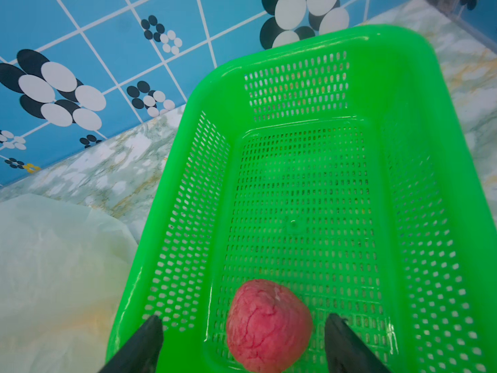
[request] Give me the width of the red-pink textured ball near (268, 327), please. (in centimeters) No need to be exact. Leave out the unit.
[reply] 7
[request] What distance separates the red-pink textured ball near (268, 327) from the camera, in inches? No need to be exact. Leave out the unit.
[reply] 7
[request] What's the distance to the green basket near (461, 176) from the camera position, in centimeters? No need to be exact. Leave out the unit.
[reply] 15
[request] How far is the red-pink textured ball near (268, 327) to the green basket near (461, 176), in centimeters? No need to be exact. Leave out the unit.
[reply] 17
